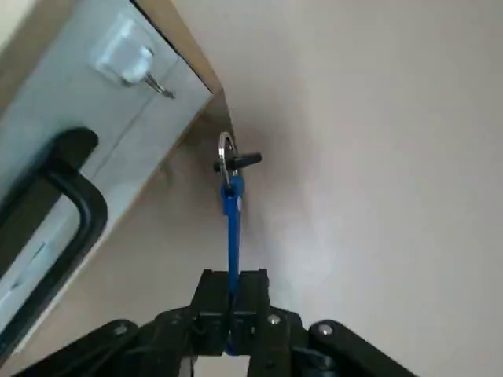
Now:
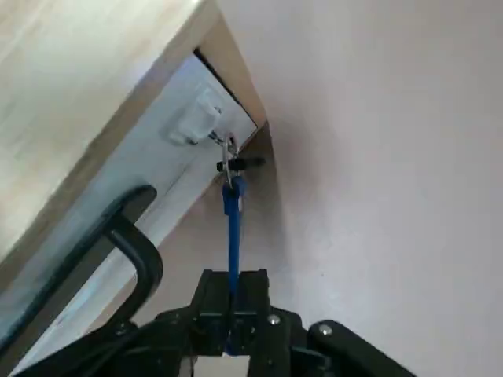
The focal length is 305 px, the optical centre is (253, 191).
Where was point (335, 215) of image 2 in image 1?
[293, 176]
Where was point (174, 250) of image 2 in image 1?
[137, 222]
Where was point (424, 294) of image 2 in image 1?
[381, 245]
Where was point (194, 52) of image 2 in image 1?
out of view
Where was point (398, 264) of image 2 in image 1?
[355, 218]
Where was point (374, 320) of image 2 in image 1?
[336, 274]
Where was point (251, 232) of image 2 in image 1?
[212, 198]
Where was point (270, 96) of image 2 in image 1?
[222, 63]
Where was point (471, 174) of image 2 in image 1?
[417, 128]
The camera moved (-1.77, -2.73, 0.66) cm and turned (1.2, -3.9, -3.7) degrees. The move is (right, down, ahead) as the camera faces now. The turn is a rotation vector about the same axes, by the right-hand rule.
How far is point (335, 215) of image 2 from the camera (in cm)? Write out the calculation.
Same point in image 1: (293, 176)
Lens distortion: small
Without the rotation = (293, 176) rotated by (-1.2, 3.9, 3.7) degrees = (315, 186)
Parallax in y = 186 - 215 = -29 px
Pixels from centre = 186 - 191 = -5 px
Depth = (focal length * move down - pixels from centre * move ahead) / parallax = (305 * (-2.73) - (-5) * 0.66) / (-29) = (-832.65 - (-3.3)) / (-29) = -829.35 / (-29) = 28.6 cm
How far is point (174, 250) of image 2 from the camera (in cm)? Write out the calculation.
Same point in image 1: (137, 222)
Lens distortion: small
Without the rotation = (137, 222) rotated by (-1.2, 3.9, 3.7) degrees = (158, 221)
Parallax in y = 221 - 250 = -29 px
Pixels from centre = 221 - 191 = 30 px
Depth = (focal length * move down - pixels from centre * move ahead) / parallax = (305 * (-2.73) - 30 * 0.66) / (-29) = (-832.65 - 19.8) / (-29) = -852.45 / (-29) = 29.4 cm
